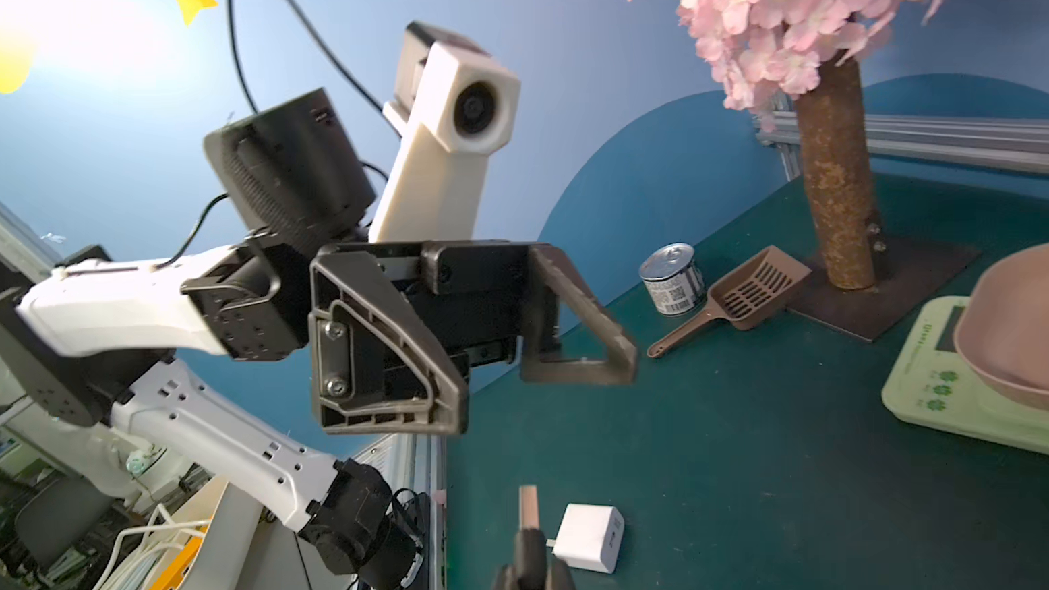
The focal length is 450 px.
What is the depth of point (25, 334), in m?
0.357
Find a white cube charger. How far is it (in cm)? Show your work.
Pixel: (592, 530)
Endpoints: (559, 530), (621, 542)
Size in pixels = √((621 - 559)² + (542 - 530)²) = 63 px
True size ≈ 5.8 cm
Distance = focal length × true size / size in pixels = 450 × 5.8 / 63 = 41.4 cm
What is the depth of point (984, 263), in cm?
43.7
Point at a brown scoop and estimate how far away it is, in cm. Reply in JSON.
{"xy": [745, 297], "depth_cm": 58.0}
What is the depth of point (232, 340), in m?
0.287
